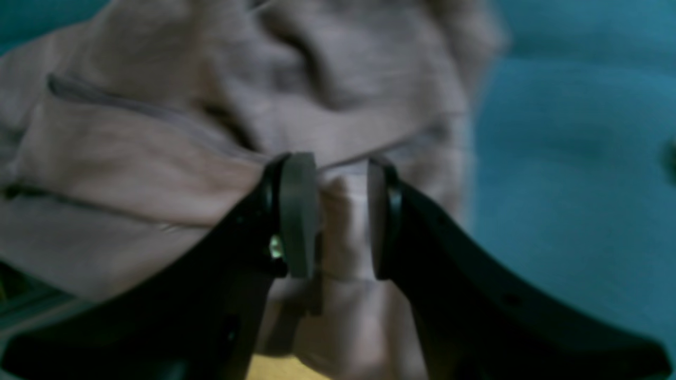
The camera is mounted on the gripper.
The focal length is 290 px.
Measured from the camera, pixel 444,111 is one hundred twenty-two millimetres away.
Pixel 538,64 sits one hundred twenty-four millimetres from the camera.
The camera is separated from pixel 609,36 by one hundred eighteen millimetres.
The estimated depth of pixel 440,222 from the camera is seventy-seven millimetres.
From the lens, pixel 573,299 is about one hundred thirty-three millimetres away.
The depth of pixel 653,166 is one hundred twenty-one millimetres.
